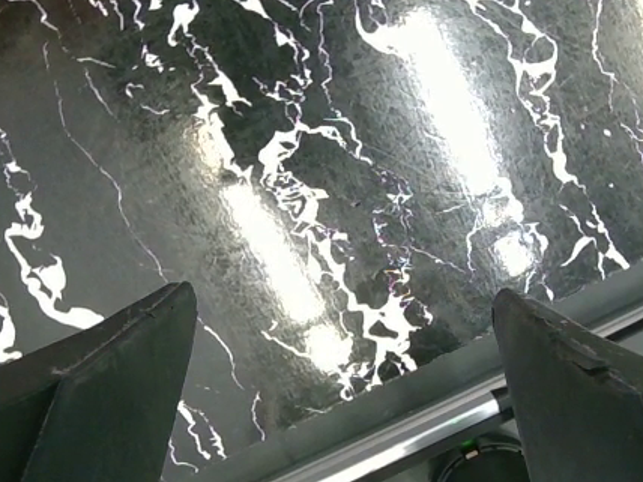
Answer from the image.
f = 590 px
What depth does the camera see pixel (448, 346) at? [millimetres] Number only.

342

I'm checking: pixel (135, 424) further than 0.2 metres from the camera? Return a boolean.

False

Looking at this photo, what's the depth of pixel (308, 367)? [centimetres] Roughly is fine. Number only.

34

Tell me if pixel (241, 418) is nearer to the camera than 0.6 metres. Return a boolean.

True

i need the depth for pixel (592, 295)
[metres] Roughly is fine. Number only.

0.34

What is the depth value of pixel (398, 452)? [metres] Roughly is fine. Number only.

0.36

